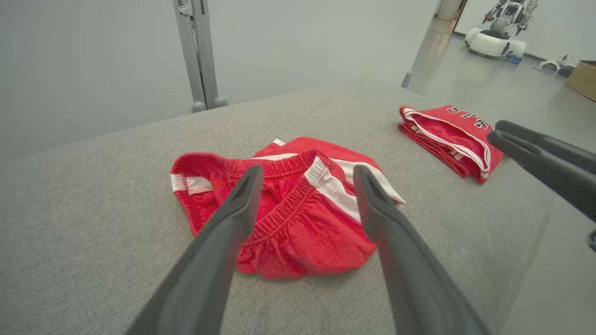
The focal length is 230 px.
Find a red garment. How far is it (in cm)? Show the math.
Position in the image: (450, 131)
Edges: (422, 110), (496, 166)
Apparent span = sqrt((496 - 422)^2 + (166 - 110)^2) = 93 px
True span ≈ 14.7 cm
Distance from the camera = focal length * true span / apparent span = 230 * 14.7 / 93 = 36.4 cm
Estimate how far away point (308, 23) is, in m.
0.72
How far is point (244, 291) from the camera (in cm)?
18.9
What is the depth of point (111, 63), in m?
0.50
